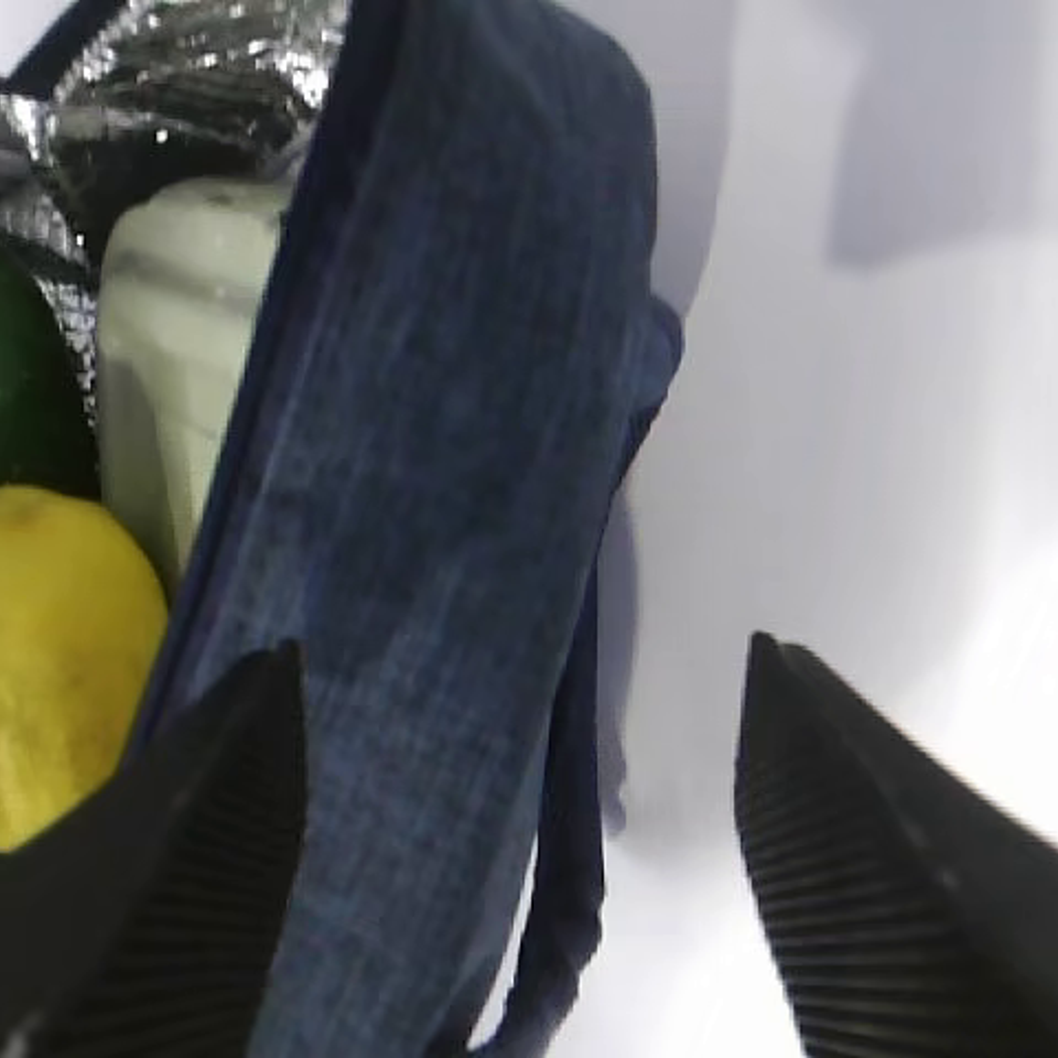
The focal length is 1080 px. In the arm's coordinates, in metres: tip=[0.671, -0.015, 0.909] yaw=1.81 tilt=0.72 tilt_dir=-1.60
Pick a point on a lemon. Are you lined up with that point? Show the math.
Lemon: at (25, 662)
Spot straight below the gripper: (867, 519)
Offset right in the picture ≈ -0.104 m
Offset up in the picture ≈ -0.021 m
Picture right, in the arm's axes = (cos(yaw), sin(yaw)) = (cos(1.81), sin(1.81)) = (-0.237, 0.972)
Picture up, in the arm's axes = (-sin(yaw), cos(yaw)) = (-0.972, -0.237)
Move = offset right · picture right + offset up · picture up = -0.104 · (-0.237, 0.972) + (-0.021) · (-0.972, -0.237) = (0.045, -0.096) m
New position = tip + move = (0.671, -0.015) + (0.045, -0.096) = (0.716, -0.111) m
Distance to move = √(0.045² + (-0.096)²) = 0.106 m
Lined up (within 0.02 m)? 0.106 ≥ 0.02, so no
